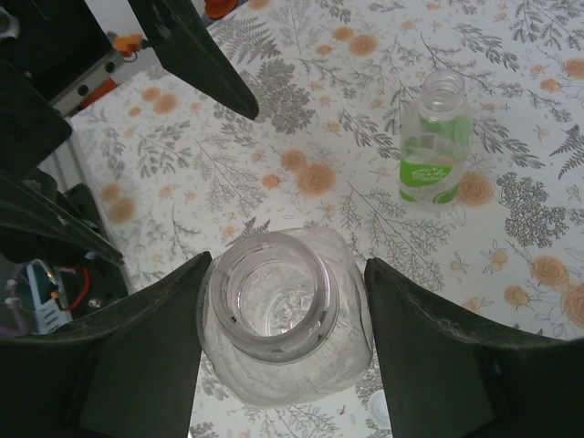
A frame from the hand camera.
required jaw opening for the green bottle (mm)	54
